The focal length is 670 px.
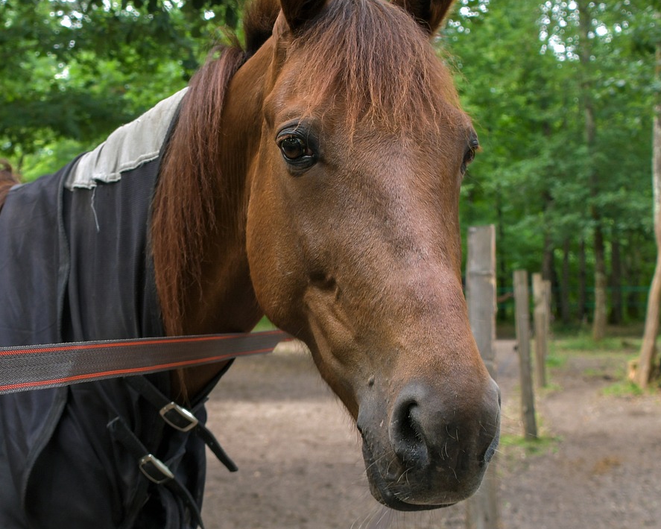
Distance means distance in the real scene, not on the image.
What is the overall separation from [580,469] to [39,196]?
6533 mm

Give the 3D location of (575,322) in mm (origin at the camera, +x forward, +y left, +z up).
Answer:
(24866, -9163, -2151)

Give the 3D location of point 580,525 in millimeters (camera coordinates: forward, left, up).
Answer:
(5575, -2083, -2168)

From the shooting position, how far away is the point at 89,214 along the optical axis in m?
1.88

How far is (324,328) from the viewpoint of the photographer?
149 centimetres

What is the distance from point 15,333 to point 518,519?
5037mm

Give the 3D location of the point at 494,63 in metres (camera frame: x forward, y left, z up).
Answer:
(19.87, -4.92, 6.02)

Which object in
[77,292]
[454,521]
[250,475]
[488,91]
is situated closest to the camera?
[77,292]

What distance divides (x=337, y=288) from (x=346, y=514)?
196 inches

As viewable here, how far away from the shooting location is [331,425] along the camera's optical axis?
9231mm

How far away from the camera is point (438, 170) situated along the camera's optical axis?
1.50m

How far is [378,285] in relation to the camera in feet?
4.40

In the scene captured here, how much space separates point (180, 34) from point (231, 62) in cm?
399

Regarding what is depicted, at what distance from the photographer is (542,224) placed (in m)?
20.2

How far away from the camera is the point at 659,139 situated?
476 inches

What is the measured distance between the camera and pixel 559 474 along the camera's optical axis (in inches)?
270

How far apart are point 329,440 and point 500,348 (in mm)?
9675

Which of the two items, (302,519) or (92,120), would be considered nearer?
(302,519)

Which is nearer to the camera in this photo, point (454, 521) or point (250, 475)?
point (454, 521)

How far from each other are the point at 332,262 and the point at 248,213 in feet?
1.11

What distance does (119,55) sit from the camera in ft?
21.5

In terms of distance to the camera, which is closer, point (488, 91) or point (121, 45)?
point (121, 45)

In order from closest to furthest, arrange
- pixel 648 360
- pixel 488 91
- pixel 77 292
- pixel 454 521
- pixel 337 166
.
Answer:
pixel 337 166, pixel 77 292, pixel 454 521, pixel 648 360, pixel 488 91
